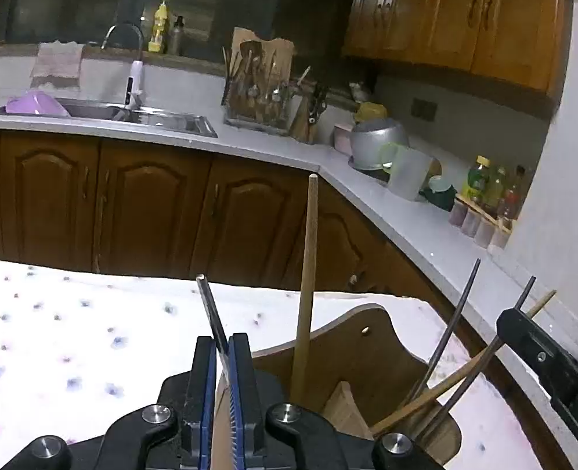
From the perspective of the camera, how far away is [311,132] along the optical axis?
151.9 cm

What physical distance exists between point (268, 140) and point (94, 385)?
4.035ft

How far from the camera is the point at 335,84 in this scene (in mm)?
1794

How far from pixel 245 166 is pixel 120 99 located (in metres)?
0.725

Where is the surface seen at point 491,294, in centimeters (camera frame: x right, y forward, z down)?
(42.0, 64.3, 11.2)

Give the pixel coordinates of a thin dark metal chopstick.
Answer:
(209, 305)

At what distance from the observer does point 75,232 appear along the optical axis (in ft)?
3.426

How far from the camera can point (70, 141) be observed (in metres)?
0.915

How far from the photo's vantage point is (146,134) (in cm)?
98.2

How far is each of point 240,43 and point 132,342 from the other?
1.326 m

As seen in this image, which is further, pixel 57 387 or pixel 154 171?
pixel 154 171

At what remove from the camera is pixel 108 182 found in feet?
3.326

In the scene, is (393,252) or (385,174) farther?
(385,174)

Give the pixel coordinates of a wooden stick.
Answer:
[307, 279]

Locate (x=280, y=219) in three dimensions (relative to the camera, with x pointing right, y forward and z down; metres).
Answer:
(-0.029, 1.262, -0.055)

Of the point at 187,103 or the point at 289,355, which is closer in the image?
the point at 289,355

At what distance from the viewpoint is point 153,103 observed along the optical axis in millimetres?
1412

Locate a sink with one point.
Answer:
(112, 111)

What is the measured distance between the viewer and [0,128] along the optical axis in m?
0.802

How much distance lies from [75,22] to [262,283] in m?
1.497
